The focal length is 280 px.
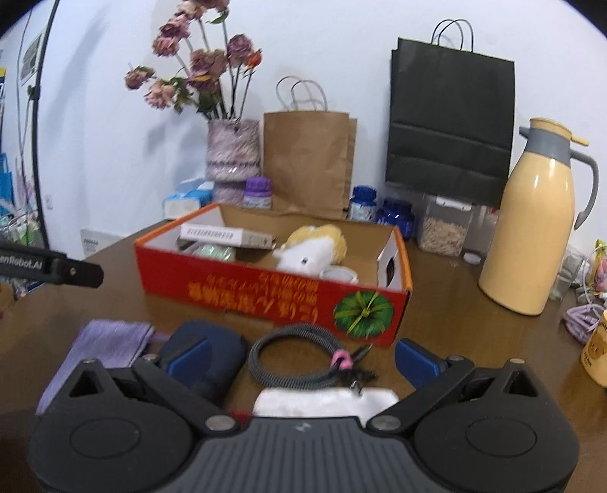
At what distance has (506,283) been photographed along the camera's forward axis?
0.36 m

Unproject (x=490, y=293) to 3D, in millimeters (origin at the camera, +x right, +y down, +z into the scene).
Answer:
(308, 32, 393)

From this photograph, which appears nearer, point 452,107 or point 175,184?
point 452,107

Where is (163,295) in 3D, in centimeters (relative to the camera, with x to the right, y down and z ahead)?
(-18.2, 2.8, 33.2)

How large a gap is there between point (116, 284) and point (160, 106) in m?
0.40

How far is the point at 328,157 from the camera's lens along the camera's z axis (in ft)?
1.85

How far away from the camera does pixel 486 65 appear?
0.35 metres

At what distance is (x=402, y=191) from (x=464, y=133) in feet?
0.71

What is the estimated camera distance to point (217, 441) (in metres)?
0.05

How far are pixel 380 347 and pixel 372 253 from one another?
0.22 metres

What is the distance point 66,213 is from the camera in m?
1.01

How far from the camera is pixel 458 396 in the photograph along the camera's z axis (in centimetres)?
7.2

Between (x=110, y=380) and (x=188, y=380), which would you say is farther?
(x=188, y=380)

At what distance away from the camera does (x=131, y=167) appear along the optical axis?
80.0cm

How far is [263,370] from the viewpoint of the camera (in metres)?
0.22

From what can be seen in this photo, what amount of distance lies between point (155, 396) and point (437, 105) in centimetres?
58.9

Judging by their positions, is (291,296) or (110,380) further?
(291,296)

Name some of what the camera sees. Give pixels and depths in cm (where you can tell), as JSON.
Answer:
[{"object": "red cardboard box", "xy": [266, 292], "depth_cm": 28.6}, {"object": "yellow thermos", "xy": [531, 235], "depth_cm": 31.5}, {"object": "coiled grey cable", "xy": [300, 357]}, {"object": "yellow cup", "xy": [596, 355]}, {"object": "dark blue case", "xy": [213, 353]}]
